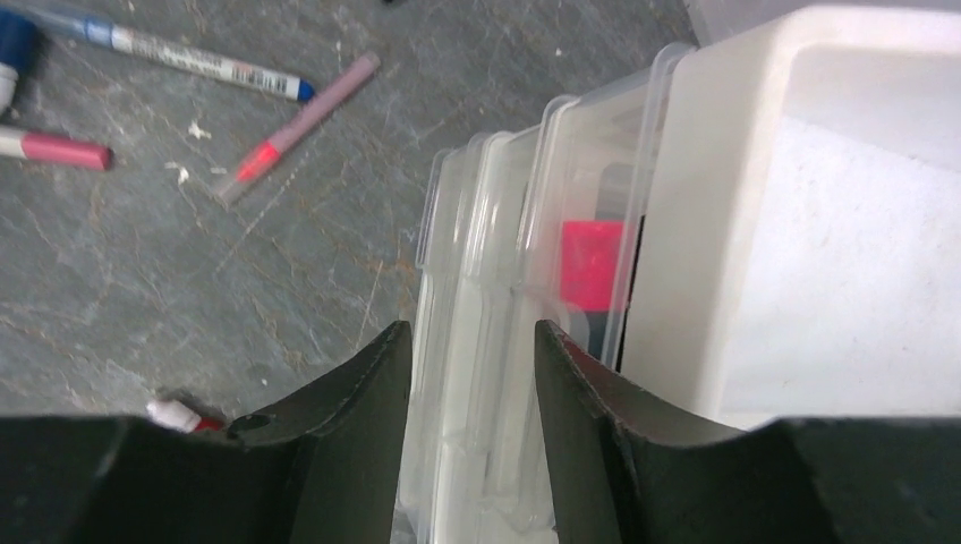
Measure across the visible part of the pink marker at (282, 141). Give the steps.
Actual size ≈ 12.0 cm
Opposite edges: (219, 199), (376, 55)
Size in pixels = √((376 − 219)² + (199 − 55)²) = 213 px
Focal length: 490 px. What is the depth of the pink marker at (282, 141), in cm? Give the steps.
Distance = focal length × actual size ÷ size in pixels = 490 × 12.0 ÷ 213 = 27.6 cm
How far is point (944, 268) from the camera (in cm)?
17.4
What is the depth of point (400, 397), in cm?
12.0
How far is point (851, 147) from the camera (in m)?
0.155
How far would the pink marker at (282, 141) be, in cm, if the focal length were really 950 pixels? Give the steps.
Distance = focal length × actual size ÷ size in pixels = 950 × 12.0 ÷ 213 = 53.5 cm
